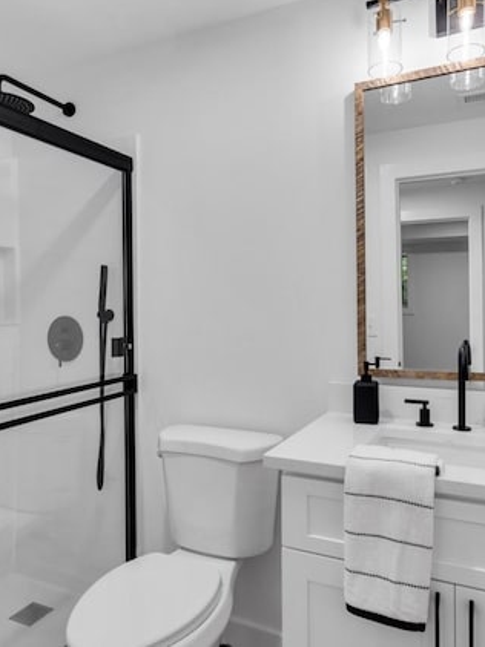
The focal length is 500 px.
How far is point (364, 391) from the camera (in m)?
1.595
